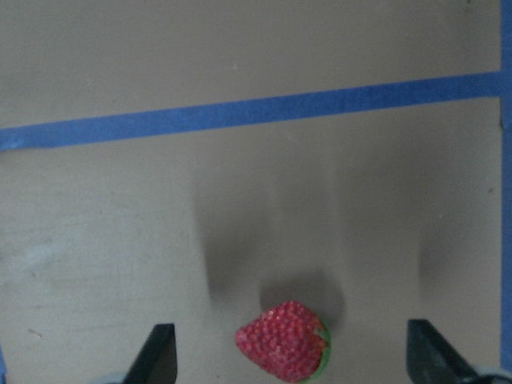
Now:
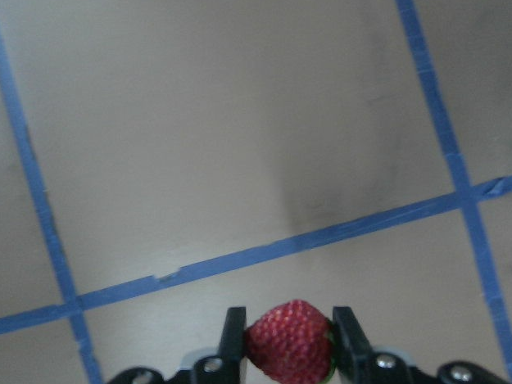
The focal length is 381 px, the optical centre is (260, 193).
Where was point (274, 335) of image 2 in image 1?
moved
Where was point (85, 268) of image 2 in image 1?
out of view
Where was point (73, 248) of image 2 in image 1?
out of view
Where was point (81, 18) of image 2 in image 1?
out of view
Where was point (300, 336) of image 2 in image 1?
moved
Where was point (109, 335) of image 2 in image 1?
out of view
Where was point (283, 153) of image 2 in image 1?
out of view
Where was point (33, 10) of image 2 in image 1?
out of view
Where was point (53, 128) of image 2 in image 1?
out of view
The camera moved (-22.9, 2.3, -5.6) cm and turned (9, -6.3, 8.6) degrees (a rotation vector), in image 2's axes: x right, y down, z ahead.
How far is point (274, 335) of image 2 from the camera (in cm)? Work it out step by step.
Same point in image 1: it moved, so can't triangulate
Depth by eye ≈ 14.4 cm
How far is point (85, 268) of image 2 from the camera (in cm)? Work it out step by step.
Same point in image 1: out of view, so can't triangulate
Depth by eye ≈ 23.1 cm
